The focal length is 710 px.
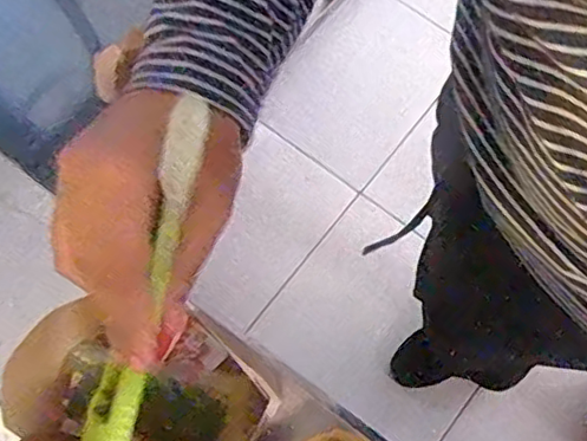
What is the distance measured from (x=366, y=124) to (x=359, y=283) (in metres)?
0.31

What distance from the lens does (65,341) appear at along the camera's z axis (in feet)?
1.25

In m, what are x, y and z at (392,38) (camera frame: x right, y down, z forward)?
(0.194, -0.348, 1.362)

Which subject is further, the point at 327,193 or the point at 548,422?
the point at 327,193

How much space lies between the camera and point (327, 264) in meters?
1.37

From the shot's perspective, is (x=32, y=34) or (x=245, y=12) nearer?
(x=245, y=12)

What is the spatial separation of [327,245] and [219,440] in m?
0.99

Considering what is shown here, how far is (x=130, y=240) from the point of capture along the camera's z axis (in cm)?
30.3

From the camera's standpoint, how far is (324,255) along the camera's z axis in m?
1.38

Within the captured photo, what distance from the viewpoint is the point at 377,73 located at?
136.3 centimetres

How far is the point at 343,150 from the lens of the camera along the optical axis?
1375 mm

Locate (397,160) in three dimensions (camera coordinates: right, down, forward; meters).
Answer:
(0.211, -0.119, 1.403)

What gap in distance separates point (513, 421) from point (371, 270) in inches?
15.44

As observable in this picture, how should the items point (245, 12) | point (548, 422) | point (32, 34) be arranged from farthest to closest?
point (32, 34)
point (548, 422)
point (245, 12)

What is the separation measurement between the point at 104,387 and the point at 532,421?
1032 mm

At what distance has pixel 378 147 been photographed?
1.40 metres

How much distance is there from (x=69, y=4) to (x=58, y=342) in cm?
135.5

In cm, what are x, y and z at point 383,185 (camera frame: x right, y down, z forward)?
(18.2, -7.0, 140.3)

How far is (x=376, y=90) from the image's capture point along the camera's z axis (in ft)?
4.50

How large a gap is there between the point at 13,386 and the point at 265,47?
209 millimetres

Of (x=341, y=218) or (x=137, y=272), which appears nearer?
(x=137, y=272)

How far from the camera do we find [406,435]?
4.128 feet

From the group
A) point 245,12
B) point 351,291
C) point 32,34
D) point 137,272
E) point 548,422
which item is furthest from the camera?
point 32,34
